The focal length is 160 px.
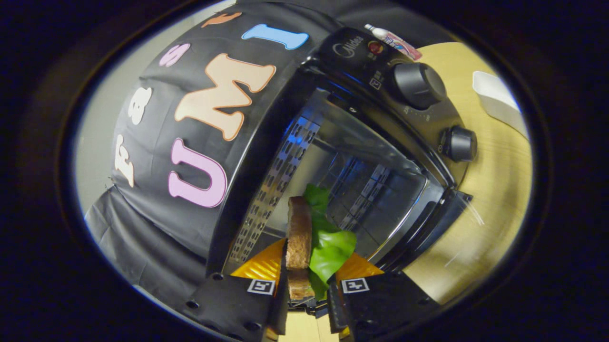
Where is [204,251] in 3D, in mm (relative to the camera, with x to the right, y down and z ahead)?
(-581, 478, 640)

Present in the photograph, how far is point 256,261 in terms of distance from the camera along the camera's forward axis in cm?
8.9

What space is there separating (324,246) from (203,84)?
2.334ft

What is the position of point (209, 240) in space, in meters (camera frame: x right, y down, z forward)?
(-0.509, 0.377, 0.627)

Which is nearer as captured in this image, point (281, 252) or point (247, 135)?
point (281, 252)

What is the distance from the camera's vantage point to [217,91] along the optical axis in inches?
17.06

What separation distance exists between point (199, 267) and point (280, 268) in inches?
36.27

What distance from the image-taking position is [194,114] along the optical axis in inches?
17.28

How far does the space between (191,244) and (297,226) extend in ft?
3.009

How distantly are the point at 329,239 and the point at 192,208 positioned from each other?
72.5 cm

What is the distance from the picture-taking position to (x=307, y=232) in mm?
101

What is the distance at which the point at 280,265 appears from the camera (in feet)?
0.290

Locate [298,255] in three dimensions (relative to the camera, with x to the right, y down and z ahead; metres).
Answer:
(-0.006, 0.059, 0.090)

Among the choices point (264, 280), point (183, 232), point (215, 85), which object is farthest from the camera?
point (183, 232)

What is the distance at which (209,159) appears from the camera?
1.679 ft

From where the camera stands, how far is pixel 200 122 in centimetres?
45.6

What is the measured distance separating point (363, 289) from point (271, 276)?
54mm

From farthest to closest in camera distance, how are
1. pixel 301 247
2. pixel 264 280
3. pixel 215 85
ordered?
pixel 215 85, pixel 301 247, pixel 264 280

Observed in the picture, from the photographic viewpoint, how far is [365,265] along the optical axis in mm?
84

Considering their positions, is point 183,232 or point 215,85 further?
point 183,232

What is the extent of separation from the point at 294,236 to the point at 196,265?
936 millimetres

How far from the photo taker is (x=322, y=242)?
0.097 m

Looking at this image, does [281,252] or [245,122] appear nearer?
[281,252]
